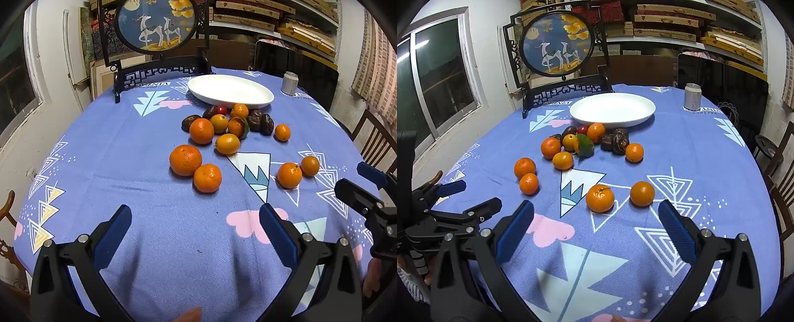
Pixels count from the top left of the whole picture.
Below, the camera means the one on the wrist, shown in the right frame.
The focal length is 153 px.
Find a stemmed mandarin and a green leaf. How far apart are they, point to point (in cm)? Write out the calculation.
Stemmed mandarin: pixel (600, 198), depth ≈ 20.0 cm
Green leaf: pixel (585, 145), depth ≈ 29.5 cm
Gap in the image plane ≈ 8.2 cm
Depth gap = 29.5 - 20.0 = 9.5 cm
Total distance = √(gap in the image plane² + depth gap²) = √(8.2² + 9.5²) = 12.5 cm
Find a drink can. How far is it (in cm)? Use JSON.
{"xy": [692, 96], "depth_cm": 41.6}
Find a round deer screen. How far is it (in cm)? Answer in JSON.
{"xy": [557, 44], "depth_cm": 47.3}
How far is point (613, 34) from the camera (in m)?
0.955
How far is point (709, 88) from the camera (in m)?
0.859
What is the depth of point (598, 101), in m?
0.523
